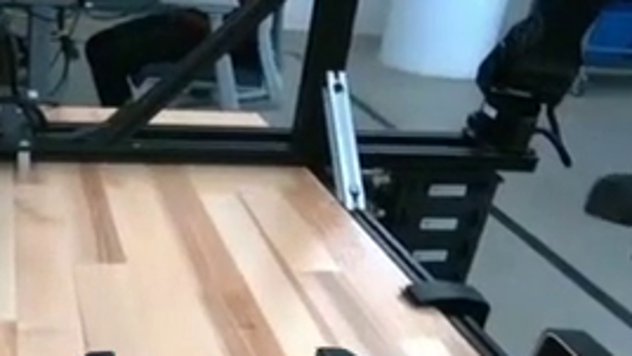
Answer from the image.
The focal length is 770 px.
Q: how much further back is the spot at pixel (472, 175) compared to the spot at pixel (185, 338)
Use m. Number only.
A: 0.426
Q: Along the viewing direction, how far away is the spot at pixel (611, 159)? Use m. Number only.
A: 3.931
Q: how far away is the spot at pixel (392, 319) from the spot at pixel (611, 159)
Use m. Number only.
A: 3.587
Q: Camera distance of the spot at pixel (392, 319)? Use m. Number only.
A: 0.587
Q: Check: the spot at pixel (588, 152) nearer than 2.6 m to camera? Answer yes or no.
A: No.
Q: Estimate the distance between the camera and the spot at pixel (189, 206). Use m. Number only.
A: 0.713
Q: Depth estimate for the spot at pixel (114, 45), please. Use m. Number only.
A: 2.366
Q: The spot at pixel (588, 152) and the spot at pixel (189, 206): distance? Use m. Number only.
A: 3.559
